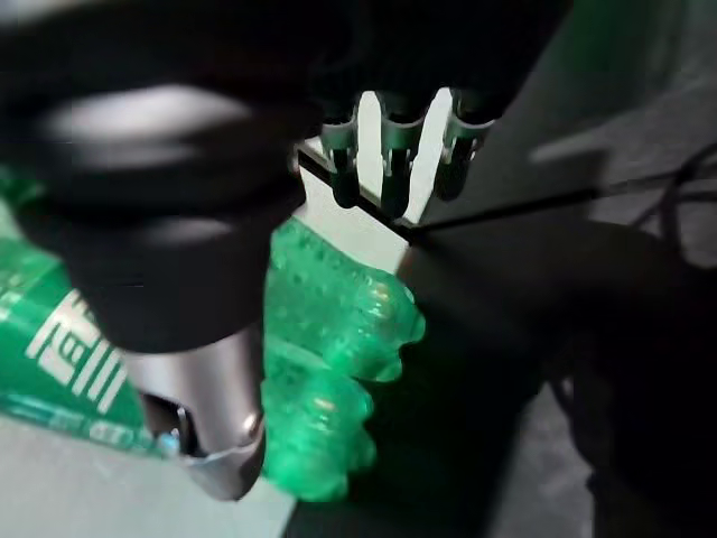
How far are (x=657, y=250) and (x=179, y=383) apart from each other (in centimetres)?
12.6

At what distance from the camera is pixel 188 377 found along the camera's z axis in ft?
0.22

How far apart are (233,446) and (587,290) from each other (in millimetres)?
112

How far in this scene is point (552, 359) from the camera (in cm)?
11.3

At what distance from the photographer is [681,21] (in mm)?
107

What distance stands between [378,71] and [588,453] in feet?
0.35

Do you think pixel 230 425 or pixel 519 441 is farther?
pixel 519 441

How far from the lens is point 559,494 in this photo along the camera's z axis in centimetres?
9.6

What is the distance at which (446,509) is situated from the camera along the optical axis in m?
0.12

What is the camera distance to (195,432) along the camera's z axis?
0.07 m

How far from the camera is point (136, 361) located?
6.5cm

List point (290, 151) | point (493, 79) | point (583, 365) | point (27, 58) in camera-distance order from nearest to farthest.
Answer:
1. point (27, 58)
2. point (290, 151)
3. point (493, 79)
4. point (583, 365)

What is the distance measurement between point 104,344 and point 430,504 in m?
0.12

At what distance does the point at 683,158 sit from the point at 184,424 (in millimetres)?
146

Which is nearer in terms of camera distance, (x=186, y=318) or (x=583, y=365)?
(x=186, y=318)

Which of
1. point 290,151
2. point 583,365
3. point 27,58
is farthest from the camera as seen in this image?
point 583,365

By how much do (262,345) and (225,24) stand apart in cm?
5.6

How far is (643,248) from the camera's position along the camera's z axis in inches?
4.01

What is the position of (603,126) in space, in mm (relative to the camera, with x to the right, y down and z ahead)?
(94, -58, 128)

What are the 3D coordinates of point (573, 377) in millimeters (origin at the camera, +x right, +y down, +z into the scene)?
(68, 27, 105)

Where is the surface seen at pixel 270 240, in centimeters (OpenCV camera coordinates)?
(-1.3, -0.8, 6.3)

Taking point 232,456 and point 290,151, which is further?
point 232,456

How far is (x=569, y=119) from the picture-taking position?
0.14 m
